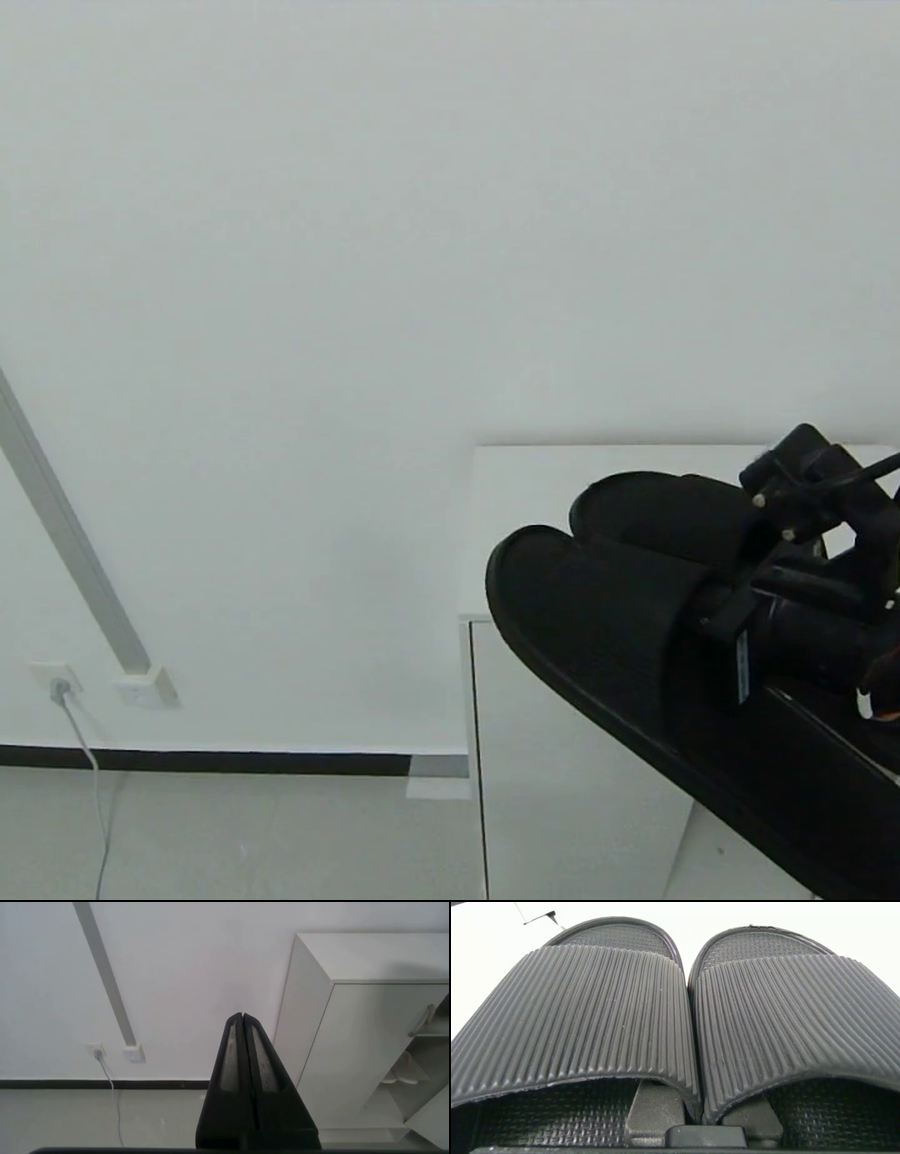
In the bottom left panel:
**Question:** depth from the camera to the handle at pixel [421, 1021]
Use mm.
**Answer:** Approximately 480 millimetres.

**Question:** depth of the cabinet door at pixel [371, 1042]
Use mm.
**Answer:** Approximately 511 millimetres.

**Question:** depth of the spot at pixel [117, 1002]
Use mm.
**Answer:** Approximately 714 millimetres.

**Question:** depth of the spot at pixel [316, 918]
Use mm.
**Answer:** Approximately 579 millimetres.

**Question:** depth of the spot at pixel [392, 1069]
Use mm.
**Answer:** Approximately 743 millimetres.

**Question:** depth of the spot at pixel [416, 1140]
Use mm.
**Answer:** Approximately 925 millimetres.

